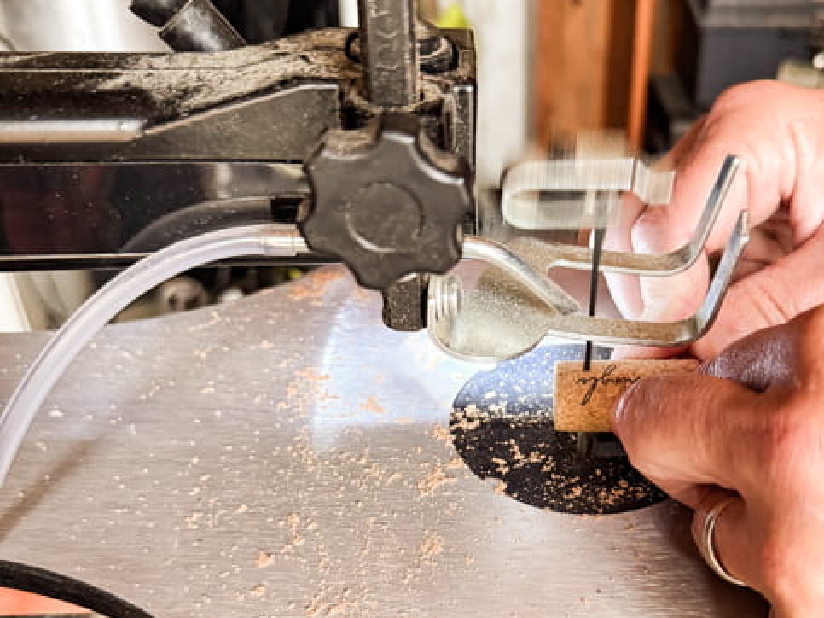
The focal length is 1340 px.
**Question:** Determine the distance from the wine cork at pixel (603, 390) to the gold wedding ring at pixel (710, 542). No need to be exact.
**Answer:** About 6 centimeters.

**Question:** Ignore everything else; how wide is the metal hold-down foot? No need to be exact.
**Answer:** About 5 centimeters.

